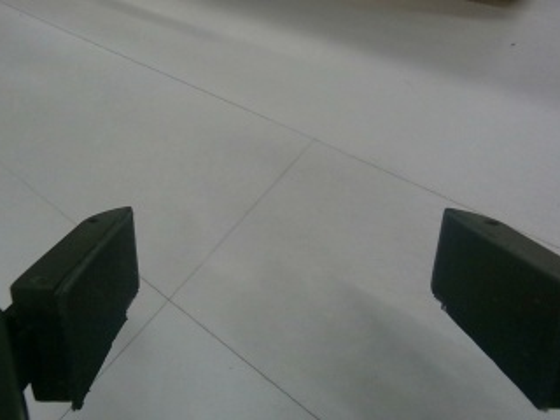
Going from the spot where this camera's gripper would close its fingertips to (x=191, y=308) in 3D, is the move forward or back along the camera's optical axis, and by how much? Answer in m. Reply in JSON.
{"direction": "forward", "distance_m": 0.019}

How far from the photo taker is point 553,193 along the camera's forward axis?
15.5cm

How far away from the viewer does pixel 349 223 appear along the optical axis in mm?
149

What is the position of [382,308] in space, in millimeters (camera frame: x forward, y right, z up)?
(130, 34, -33)

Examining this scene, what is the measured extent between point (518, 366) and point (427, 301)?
0.062m

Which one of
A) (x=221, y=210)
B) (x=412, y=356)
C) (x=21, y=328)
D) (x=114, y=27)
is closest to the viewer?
(x=21, y=328)

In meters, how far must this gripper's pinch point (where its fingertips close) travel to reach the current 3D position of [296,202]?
0.045

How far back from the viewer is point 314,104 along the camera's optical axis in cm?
18.9

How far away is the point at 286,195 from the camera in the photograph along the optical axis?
158 millimetres

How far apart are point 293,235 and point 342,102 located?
0.260 ft

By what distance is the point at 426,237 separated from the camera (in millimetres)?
145

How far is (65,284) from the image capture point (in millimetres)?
63

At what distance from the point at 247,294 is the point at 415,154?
0.094 meters

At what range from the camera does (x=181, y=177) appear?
0.165m

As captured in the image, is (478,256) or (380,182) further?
(380,182)

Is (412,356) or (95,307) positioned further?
(412,356)

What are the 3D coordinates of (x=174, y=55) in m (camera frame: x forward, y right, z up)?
(0.219, -0.062, 0.091)

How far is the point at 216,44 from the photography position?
223 mm

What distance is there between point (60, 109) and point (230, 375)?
6.56 inches

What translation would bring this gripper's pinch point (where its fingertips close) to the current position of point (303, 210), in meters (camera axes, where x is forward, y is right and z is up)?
(0.041, 0.009, 0.006)

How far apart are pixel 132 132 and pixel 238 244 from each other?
0.282 feet

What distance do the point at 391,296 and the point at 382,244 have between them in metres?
0.020

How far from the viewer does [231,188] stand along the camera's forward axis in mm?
161

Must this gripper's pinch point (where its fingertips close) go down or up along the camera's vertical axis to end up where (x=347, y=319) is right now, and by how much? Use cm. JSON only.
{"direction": "down", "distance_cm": 3.0}

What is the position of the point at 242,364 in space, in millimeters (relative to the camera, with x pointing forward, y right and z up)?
(121, -12, -49)

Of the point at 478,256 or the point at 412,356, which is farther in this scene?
the point at 412,356

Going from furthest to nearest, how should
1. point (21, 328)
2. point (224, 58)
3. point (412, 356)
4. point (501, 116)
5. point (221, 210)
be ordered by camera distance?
point (224, 58) > point (501, 116) > point (221, 210) > point (412, 356) > point (21, 328)
